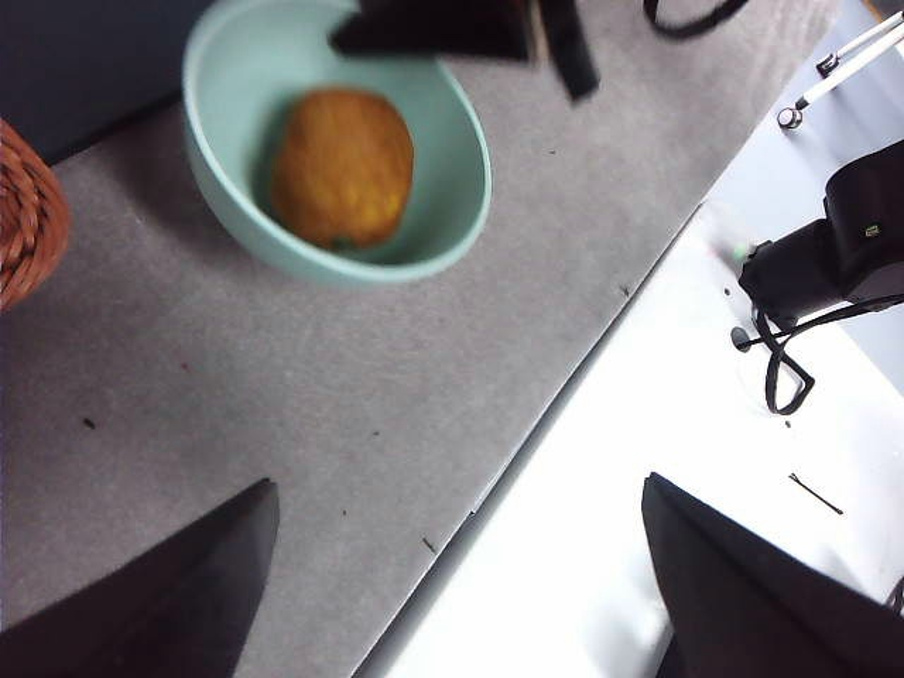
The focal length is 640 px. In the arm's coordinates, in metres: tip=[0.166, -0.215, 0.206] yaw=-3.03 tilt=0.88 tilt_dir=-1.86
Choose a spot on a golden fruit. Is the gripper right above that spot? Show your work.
Golden fruit: pixel (342, 167)
Spot straight below the gripper: (280, 571)
Error right in the image ~ -0.007 m, ignoring height (the point only appears right of the landing spot because of the viewpoint)
Error up in the image ~ 0.157 m
Image right, in the arm's axes = (cos(yaw), sin(yaw)) = (cos(-3.03), sin(-3.03)) = (-0.994, -0.111)
Image up, in the arm's axes = (-sin(yaw), cos(yaw)) = (0.111, -0.994)
Move = error right * image right + error up * image up = -0.007 * (-0.994, -0.111) + 0.157 * (0.111, -0.994) = (0.024, -0.155) m
Target = tip + move = (0.166, -0.215) + (0.024, -0.155) = (0.190, -0.370) m
Distance to move = sqrt(0.024**2 + (-0.155)**2) = 0.157 m
Lined up (within 0.02 m)? 0.157 >= 0.02, so no
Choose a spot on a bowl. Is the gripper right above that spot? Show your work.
Bowl: pixel (226, 84)
Spot straight below the gripper: (280, 571)
Error right in the image ~ -0.057 m
Error up in the image ~ 0.185 m
Image right, in the arm's axes = (cos(yaw), sin(yaw)) = (cos(-3.03), sin(-3.03)) = (-0.994, -0.111)
Image up, in the arm's axes = (-sin(yaw), cos(yaw)) = (0.111, -0.994)
Move = error right * image right + error up * image up = -0.057 * (-0.994, -0.111) + 0.185 * (0.111, -0.994) = (0.077, -0.178) m
Target = tip + move = (0.166, -0.215) + (0.077, -0.178) = (0.243, -0.393) m
Distance to move = sqrt(0.077**2 + (-0.178)**2) = 0.194 m
Lined up (within 0.02 m)? 0.194 >= 0.02, so no
